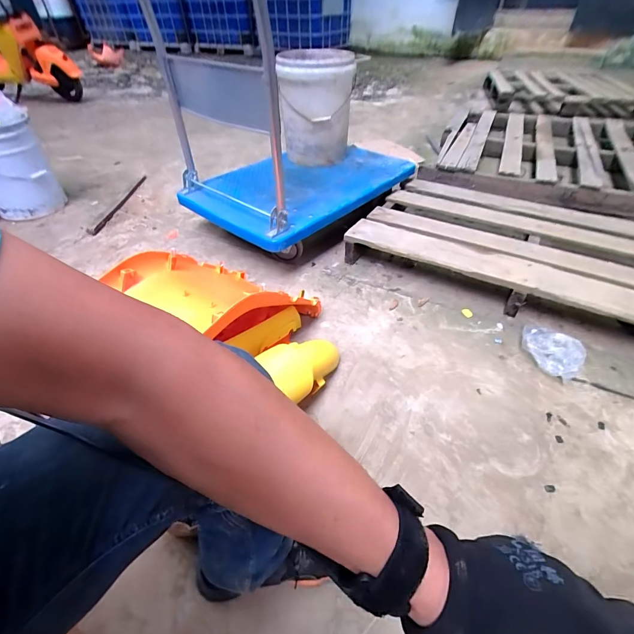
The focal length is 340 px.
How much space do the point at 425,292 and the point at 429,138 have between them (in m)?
1.55

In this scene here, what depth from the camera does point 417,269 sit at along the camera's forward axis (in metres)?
1.16

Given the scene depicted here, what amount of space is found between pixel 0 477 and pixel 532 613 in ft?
1.20

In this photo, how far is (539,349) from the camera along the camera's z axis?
87.7cm

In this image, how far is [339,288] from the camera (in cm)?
111.5

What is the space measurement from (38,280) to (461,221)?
1.39m

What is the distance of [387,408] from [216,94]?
40.24 inches

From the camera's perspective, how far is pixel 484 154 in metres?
1.85

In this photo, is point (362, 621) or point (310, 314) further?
point (310, 314)

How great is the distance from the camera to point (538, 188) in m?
1.47

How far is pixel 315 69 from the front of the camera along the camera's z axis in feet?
3.94

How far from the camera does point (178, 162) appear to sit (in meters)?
2.17

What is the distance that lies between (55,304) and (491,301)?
3.641ft

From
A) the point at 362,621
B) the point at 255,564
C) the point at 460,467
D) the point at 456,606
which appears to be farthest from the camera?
the point at 460,467

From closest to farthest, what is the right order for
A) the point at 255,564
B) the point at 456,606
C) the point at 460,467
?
the point at 456,606, the point at 255,564, the point at 460,467

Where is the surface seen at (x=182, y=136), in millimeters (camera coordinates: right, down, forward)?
(-475, -639, 1201)

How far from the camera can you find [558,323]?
3.222 ft

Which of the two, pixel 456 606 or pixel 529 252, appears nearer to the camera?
pixel 456 606

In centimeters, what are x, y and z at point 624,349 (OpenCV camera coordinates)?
(83.1, 8.8, 91.6)

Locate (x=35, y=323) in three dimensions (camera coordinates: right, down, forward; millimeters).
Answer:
(-127, 3, 153)

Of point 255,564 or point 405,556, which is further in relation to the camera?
point 255,564

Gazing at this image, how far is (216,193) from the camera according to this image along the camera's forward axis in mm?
1213

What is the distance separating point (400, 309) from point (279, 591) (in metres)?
0.75
